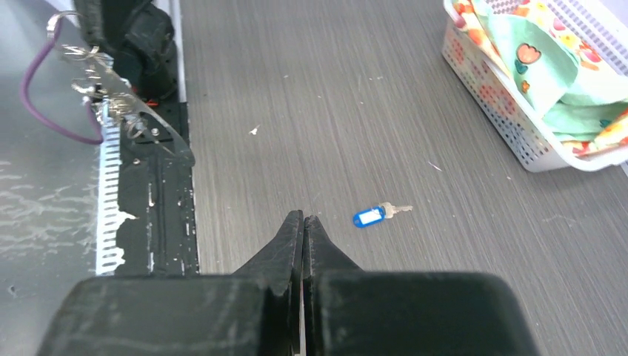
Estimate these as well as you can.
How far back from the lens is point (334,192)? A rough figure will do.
about 48 cm

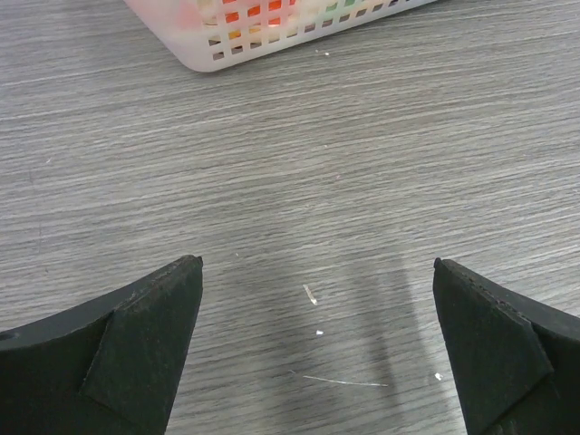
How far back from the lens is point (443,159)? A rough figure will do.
about 21 cm

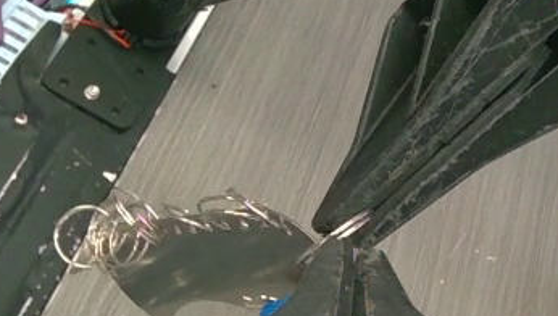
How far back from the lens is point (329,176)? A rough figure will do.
about 60 cm

